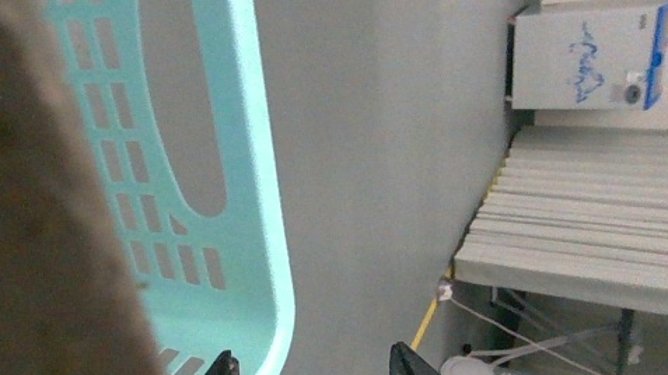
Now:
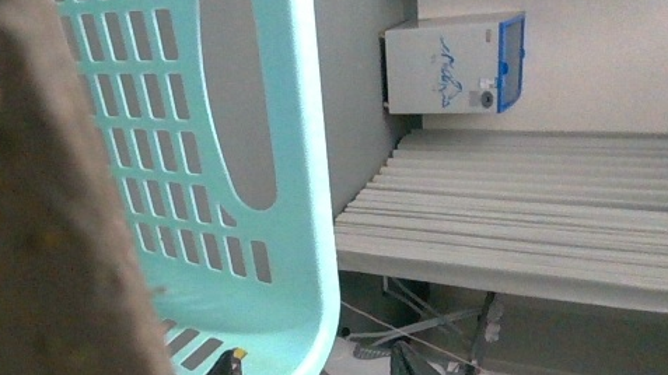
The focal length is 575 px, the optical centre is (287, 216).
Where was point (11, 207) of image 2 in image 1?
on the gripper
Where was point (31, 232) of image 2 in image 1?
on the gripper
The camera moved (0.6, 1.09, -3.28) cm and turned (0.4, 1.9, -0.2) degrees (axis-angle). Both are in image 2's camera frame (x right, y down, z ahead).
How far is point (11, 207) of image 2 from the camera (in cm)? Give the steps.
Same point in image 1: it moves with the camera, so can't triangulate
Estimated depth ≈ 4.9 cm
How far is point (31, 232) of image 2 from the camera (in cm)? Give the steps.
Same point in image 1: it moves with the camera, so can't triangulate
Estimated depth ≈ 5.0 cm
